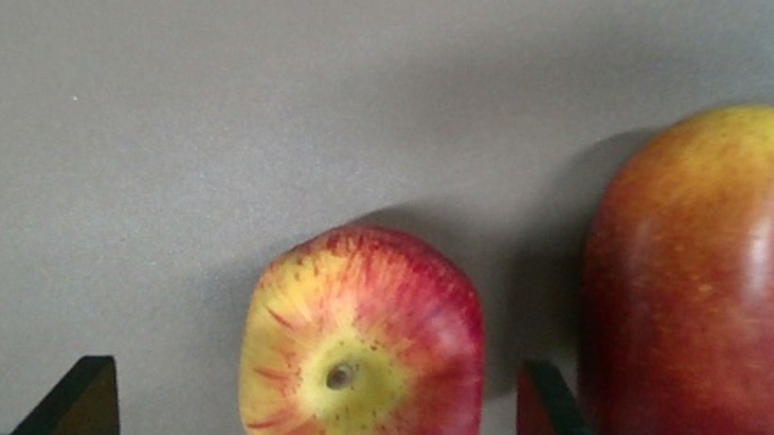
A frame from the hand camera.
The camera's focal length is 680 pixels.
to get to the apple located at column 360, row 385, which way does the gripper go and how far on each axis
0.4 in right, then 0.1 in up, then 0.1 in forward.
